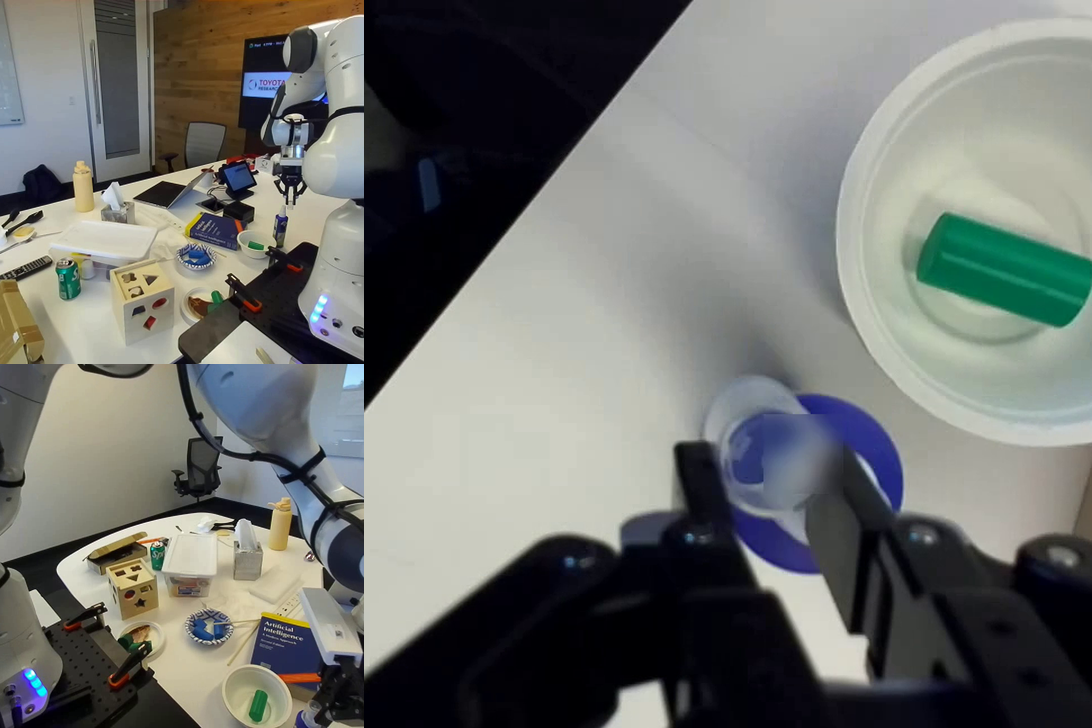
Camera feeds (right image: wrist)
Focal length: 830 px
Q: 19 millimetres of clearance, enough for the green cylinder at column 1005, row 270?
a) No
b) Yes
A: a)
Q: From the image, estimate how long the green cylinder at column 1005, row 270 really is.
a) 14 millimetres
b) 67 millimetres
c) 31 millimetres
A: b)
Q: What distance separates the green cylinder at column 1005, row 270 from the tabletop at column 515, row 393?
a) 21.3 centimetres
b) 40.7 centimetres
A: a)
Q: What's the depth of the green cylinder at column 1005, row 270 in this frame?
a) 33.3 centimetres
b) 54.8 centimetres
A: a)
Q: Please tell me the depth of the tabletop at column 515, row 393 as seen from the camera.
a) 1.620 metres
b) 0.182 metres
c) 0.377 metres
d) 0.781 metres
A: c)
